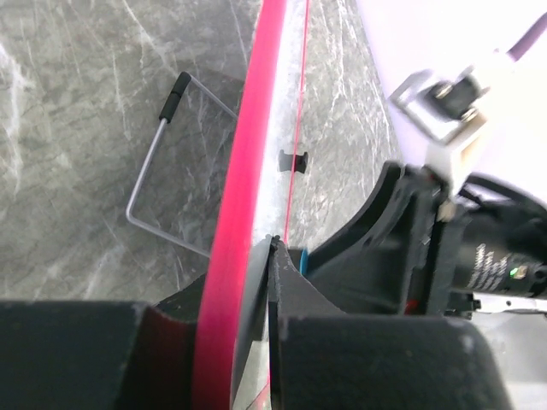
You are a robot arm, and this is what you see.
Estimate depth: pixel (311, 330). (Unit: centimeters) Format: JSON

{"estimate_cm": 3.2}

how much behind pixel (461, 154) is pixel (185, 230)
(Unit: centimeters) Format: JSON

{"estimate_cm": 11.5}

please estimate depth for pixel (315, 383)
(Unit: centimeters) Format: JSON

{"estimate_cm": 2.9}

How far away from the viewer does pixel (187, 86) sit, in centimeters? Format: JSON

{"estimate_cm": 31.8}

